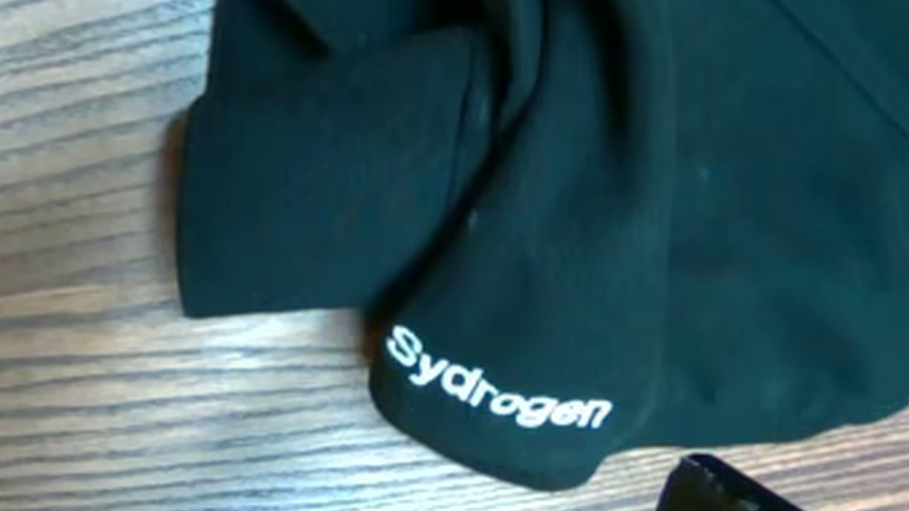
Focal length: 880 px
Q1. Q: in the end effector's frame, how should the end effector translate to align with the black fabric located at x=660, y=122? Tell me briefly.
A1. You'd go 60 mm to the right and 12 mm up.

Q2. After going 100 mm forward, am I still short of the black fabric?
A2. nope

